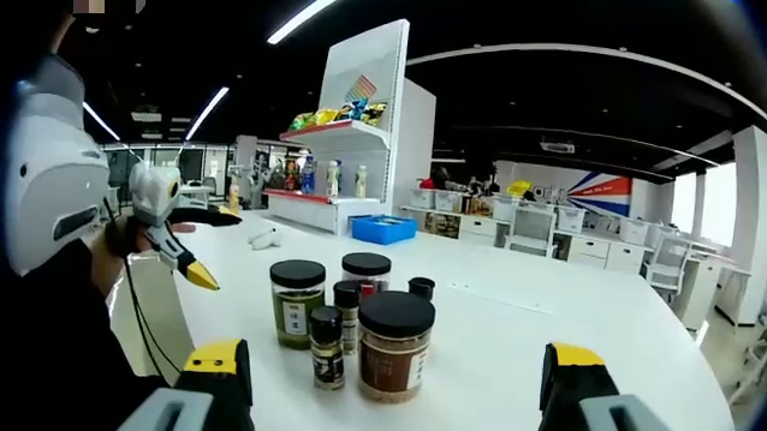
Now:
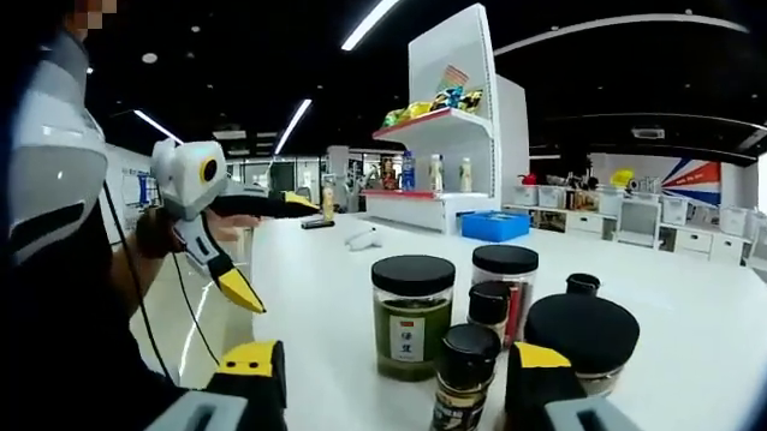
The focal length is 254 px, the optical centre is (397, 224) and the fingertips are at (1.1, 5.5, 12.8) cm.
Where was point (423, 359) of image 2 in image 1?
[306, 333]
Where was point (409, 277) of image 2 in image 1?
[295, 277]
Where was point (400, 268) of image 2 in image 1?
[290, 270]
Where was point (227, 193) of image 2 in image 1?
[180, 206]
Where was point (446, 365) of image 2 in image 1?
[312, 328]
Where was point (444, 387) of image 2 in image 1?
[315, 344]
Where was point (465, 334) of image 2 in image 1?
[325, 311]
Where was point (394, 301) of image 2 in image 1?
[286, 292]
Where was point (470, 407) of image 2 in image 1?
[331, 357]
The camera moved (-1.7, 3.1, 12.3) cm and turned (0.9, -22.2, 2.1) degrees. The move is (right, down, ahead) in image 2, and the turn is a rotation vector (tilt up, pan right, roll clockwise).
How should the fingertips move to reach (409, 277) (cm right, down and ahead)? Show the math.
In image 1: (295, 277)
Lens distortion: too large to triangulate
Depth ~ 22.2 cm
Right of the camera ~ 1.0 cm
Down from the camera ~ 4.8 cm
From the fingertips = (right, down, depth) - fingertips = (1.0, 4.8, 22.2) - (1.1, 5.5, 12.8) = (-0.1, -0.7, 9.4) cm
Between the fingers? no
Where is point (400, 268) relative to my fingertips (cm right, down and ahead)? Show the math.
In image 1: (290, 270)
Lens distortion: small
Without the rotation = (290, 270) rotated by (-0.9, 22.2, -2.1) degrees = (396, 272)
Shift in x = 396 - 400 = -4 px, too small to triangulate
Depth ~ 24.7 cm
Right of the camera = (x - centre x) * depth / focal length = (400 - 397) * 24.7 / 254 = 0.3 cm
Down from the camera = (y - centre y) * depth / focal length = (268 - 224) * 24.7 / 254 = 4.3 cm
From the fingertips = (right, down, depth) - fingertips = (0.3, 4.3, 24.7) - (1.1, 5.5, 12.8) = (-0.8, -1.2, 11.9) cm
Between the fingers? no
